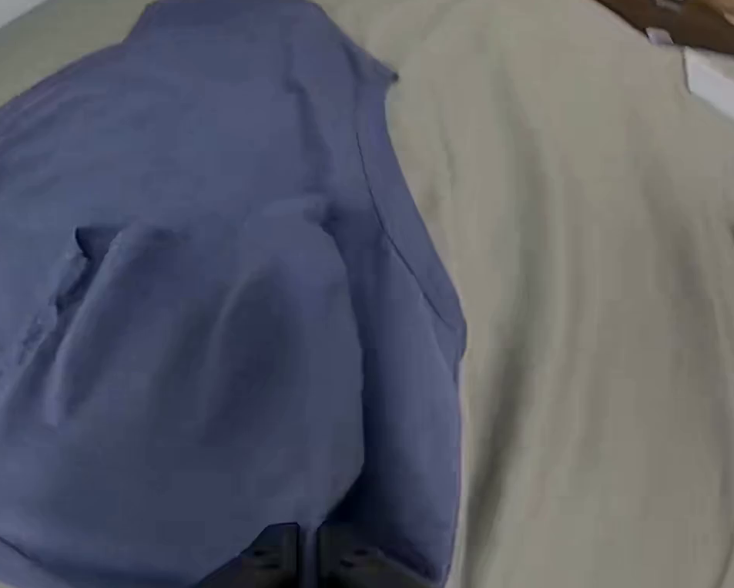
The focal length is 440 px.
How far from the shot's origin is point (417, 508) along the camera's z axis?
14.7cm

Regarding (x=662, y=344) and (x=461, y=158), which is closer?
(x=662, y=344)

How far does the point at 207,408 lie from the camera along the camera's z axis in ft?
0.564

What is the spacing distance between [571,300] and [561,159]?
0.316 ft

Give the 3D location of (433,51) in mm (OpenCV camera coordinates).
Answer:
(55, -184, 302)

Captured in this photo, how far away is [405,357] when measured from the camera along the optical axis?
174mm

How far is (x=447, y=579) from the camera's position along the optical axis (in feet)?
0.438

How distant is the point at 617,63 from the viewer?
0.298m

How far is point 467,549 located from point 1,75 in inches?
30.24

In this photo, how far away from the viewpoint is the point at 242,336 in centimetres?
18.6

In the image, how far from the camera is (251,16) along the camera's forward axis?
35.7cm

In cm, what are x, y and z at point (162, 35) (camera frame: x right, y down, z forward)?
(-19.0, -26.6, 35.9)

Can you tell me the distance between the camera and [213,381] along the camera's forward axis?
177 mm

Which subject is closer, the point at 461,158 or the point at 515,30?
the point at 461,158

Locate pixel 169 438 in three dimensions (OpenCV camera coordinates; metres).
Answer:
(-0.083, 0.061, 0.165)

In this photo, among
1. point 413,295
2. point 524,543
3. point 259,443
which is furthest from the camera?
point 413,295

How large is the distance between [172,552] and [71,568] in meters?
0.053

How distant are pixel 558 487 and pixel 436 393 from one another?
61 mm

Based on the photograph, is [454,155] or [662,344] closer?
[662,344]

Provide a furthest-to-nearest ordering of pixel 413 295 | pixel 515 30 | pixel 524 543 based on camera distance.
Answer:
pixel 515 30 > pixel 413 295 > pixel 524 543

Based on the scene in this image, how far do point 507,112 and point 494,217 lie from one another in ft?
0.303

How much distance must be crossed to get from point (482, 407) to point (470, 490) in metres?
0.033

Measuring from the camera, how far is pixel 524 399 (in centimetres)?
16.6
